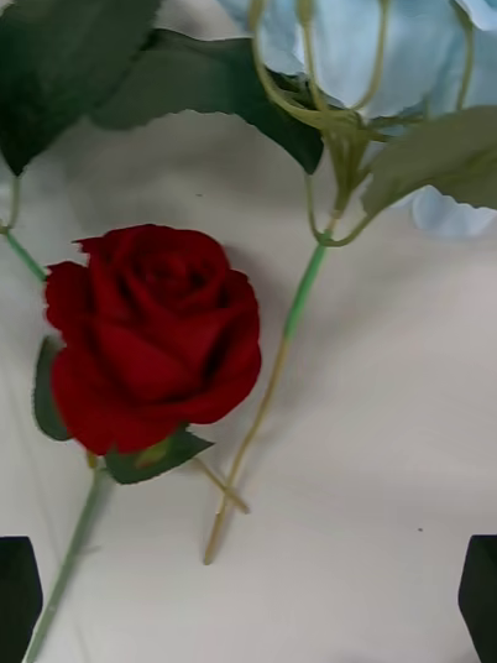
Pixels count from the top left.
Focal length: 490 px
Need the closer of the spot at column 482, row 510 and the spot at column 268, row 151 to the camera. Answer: spot at column 268, row 151
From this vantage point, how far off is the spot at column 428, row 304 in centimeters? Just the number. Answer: 21.2
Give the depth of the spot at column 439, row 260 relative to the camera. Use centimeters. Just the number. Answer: 20.5
